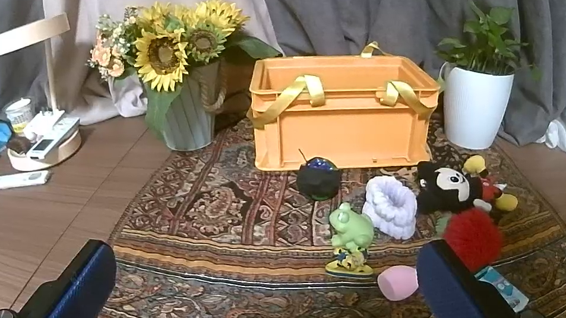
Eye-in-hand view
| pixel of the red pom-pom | column 476, row 237 |
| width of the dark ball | 6.3 centimetres. |
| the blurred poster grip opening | Can't see any blurred poster. |
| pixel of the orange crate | column 339, row 115 |
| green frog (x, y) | column 351, row 225 |
